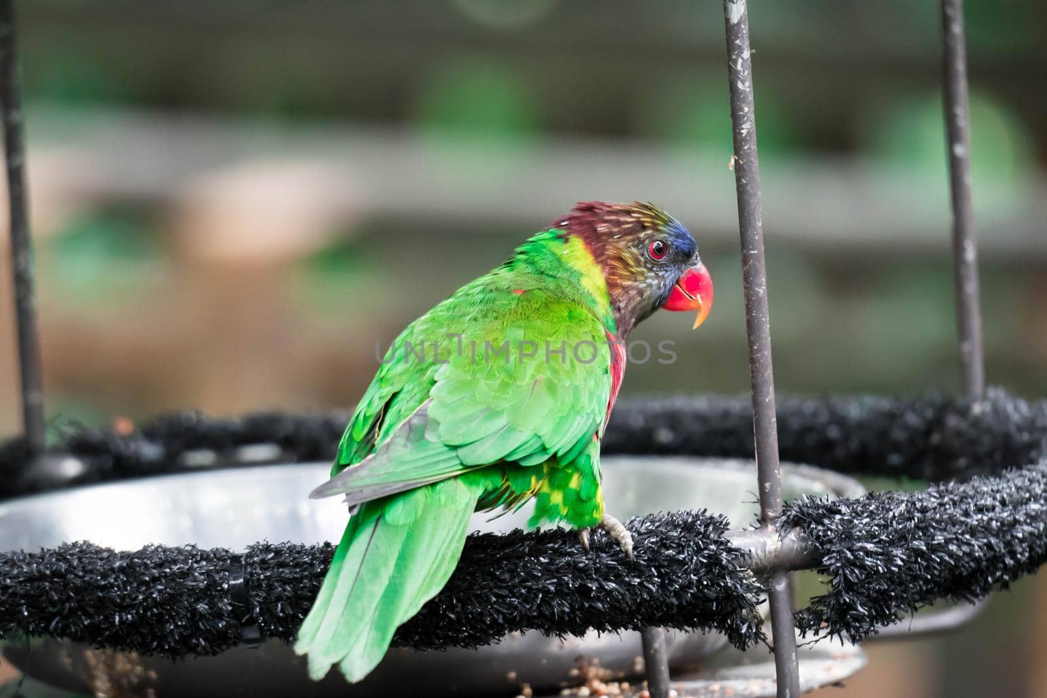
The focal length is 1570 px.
(1) From this vantage point, how far off is the rainbow lorikeet seen at (492, 415)?
[a] 295 mm
[b] 71 mm
[c] 604 mm
[d] 144 mm
Solution: [c]
